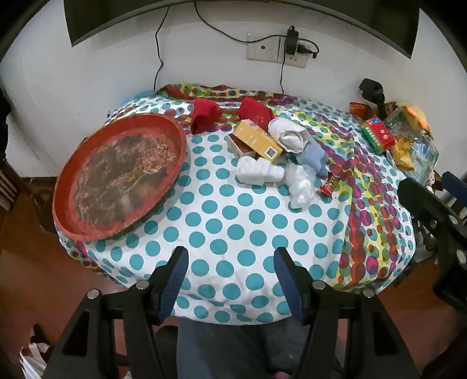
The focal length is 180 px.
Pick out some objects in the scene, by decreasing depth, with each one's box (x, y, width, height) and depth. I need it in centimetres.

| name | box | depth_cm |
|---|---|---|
| red snack wrapper | [349, 102, 20, 17] | 42.6 |
| red cloth | [238, 97, 36, 35] | 34.9 |
| red cloth | [191, 98, 31, 36] | 32.6 |
| red round tray | [53, 114, 134, 128] | 31.4 |
| blue cloth | [295, 136, 33, 41] | 29.0 |
| yellow cardboard box | [233, 120, 50, 42] | 28.2 |
| white cloth roll | [268, 117, 41, 37] | 27.4 |
| red snack wrapper | [319, 173, 20, 24] | 27.2 |
| white cloth roll | [237, 156, 47, 30] | 26.7 |
| clear plastic bag | [283, 161, 33, 48] | 25.8 |

